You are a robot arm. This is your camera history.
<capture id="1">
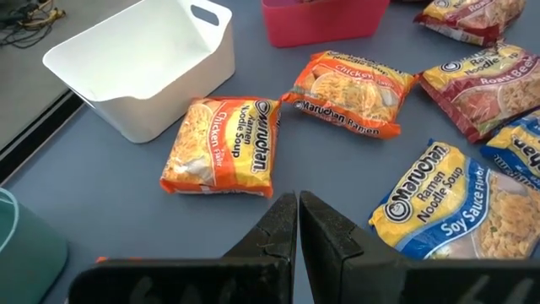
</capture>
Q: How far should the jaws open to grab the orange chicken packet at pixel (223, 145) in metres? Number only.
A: 0.106
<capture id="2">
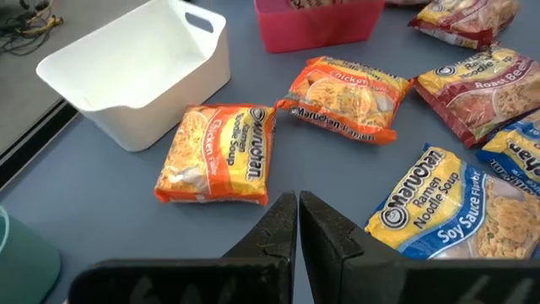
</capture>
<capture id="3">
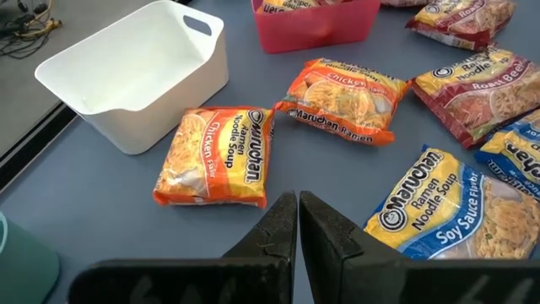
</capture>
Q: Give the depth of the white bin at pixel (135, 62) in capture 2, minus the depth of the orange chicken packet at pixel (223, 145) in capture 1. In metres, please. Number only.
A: 0.109
